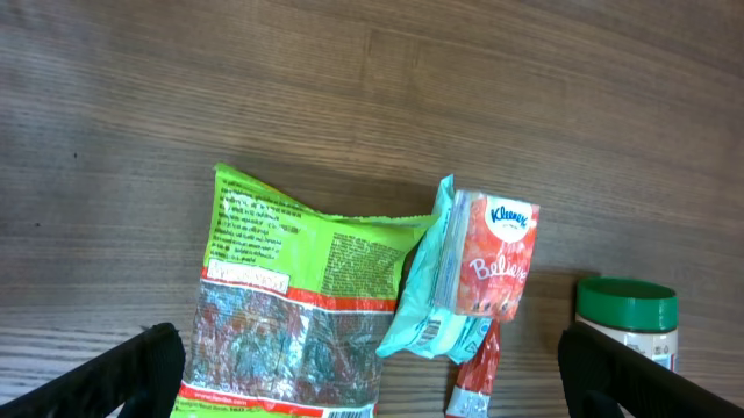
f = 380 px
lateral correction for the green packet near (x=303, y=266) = left
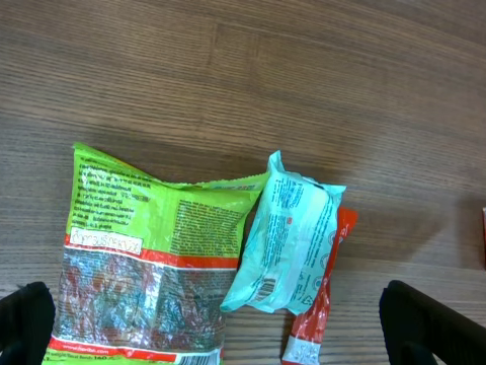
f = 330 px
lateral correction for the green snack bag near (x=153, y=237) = left
